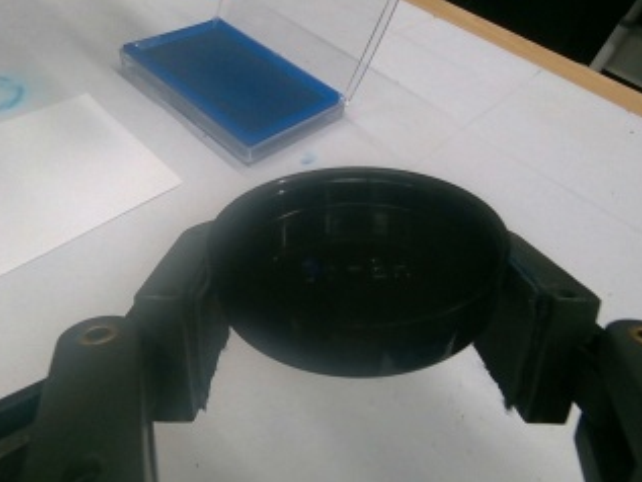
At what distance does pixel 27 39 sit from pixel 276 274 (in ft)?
1.069

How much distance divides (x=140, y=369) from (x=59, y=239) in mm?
176

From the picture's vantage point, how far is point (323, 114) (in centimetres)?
28.6

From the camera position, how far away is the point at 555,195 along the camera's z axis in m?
0.288

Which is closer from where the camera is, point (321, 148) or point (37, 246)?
point (37, 246)

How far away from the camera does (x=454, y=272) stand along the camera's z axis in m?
0.104

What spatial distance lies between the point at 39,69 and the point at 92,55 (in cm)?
3.7

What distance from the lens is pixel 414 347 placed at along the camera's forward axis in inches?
3.01

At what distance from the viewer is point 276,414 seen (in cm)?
17.1

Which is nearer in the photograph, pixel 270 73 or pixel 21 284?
pixel 21 284

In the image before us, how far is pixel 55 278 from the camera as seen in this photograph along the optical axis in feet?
0.635

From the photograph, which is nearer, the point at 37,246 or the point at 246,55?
the point at 37,246

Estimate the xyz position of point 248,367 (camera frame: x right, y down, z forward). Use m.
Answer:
(-0.030, 0.053, 0.181)

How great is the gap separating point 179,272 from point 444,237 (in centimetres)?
6.6

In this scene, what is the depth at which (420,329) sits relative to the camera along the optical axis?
0.246 feet

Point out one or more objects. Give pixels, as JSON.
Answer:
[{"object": "round black cap", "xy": [355, 268]}]

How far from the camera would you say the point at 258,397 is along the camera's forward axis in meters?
0.174

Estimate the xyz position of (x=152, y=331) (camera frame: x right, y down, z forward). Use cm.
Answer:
(-2.8, 1.5, 7.2)
